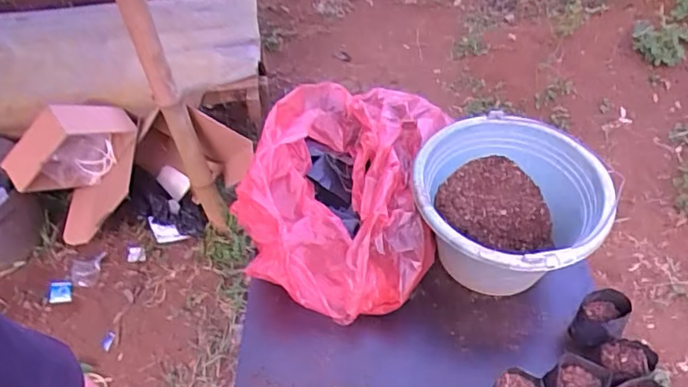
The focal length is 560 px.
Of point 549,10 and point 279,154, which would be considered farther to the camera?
point 549,10

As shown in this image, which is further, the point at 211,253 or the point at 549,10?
the point at 549,10

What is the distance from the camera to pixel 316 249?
0.77m

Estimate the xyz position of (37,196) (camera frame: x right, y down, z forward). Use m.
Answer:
(-0.907, 0.008, 1.651)

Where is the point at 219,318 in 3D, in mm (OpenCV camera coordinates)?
(-348, 348, 1561)

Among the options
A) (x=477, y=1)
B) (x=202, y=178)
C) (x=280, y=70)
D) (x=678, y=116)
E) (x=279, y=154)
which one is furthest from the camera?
(x=477, y=1)

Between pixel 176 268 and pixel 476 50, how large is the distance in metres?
1.48

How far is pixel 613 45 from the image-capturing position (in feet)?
8.45

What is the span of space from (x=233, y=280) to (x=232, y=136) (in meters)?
0.45

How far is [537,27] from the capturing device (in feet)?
7.85

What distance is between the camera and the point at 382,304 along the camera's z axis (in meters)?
0.73

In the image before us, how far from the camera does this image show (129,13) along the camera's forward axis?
43.09 inches

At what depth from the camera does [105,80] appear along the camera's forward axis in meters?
1.58

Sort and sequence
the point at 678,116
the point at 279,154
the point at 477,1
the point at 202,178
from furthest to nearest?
the point at 477,1 → the point at 678,116 → the point at 202,178 → the point at 279,154

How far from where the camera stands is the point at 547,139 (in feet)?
2.60

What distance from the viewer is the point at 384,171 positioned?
782mm

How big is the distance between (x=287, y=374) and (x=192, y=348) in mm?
866

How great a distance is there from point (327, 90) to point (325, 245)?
0.936 feet

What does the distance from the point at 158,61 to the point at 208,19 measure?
20.80 inches

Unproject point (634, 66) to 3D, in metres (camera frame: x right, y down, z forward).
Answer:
(1.310, -0.571, 2.515)

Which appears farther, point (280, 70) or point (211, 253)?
point (280, 70)

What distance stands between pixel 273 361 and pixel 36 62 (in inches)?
52.10

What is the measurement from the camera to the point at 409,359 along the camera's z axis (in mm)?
746
